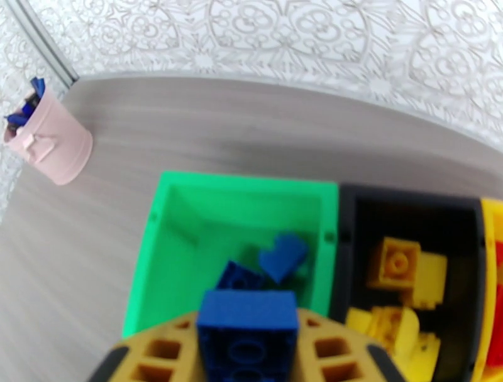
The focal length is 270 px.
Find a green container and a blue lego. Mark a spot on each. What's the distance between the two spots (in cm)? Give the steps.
Green container: pixel (208, 220), depth: about 23.0 cm
Blue lego: pixel (280, 261), depth: about 17.1 cm
Gap in the image plane: about 6.0 cm
Depth gap = 23.0 - 17.1 = 5.9 cm
Distance = sqrt(gap in the image plane^2 + depth gap^2) = sqrt(6.0^2 + 5.9^2) = 8.4 cm
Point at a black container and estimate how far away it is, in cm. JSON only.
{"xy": [446, 224], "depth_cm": 15.1}
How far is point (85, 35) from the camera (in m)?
0.322
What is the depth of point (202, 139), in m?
0.285
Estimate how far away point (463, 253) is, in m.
0.139
